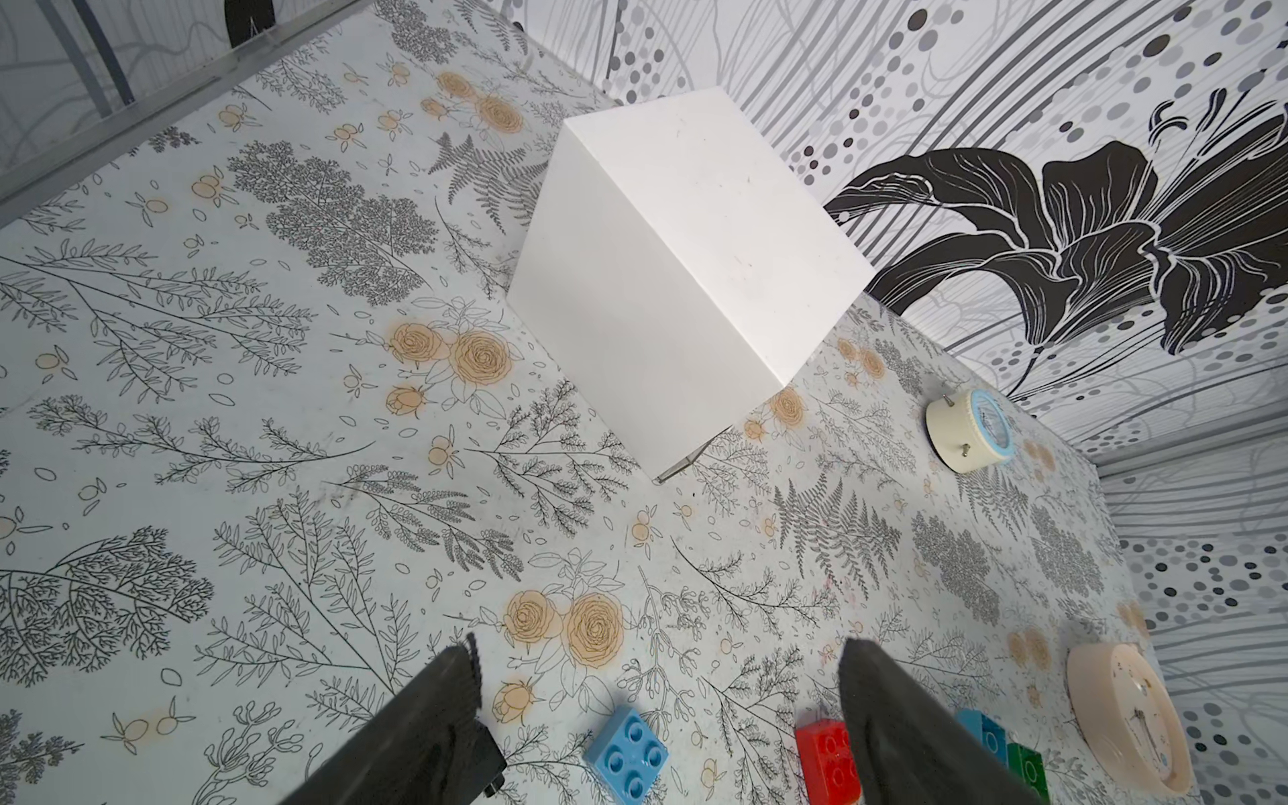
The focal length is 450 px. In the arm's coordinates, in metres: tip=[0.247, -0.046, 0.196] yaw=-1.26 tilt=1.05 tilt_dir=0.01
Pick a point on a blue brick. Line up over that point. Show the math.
Blue brick: at (628, 756)
Spot straight below the gripper: (491, 668)
Error right in the picture ≈ 0.073 m
Error up in the picture ≈ -0.038 m
Picture right, in the arm's axes = (cos(yaw), sin(yaw)) = (cos(-1.26), sin(-1.26)) = (0.306, -0.952)
Picture up, in the arm's axes = (-sin(yaw), cos(yaw)) = (0.952, 0.306)
Move = error right × picture right + error up × picture up = 0.073 × (0.306, -0.952) + (-0.038) × (0.952, 0.306) = (-0.014, -0.081) m
Target = tip + move = (0.247, -0.046) + (-0.014, -0.081) = (0.233, -0.127) m
Length of the move = √((-0.014)² + (-0.081)²) = 0.082 m
Lined up before the move (within 0.02 m)? 0.082 ≥ 0.02, so no
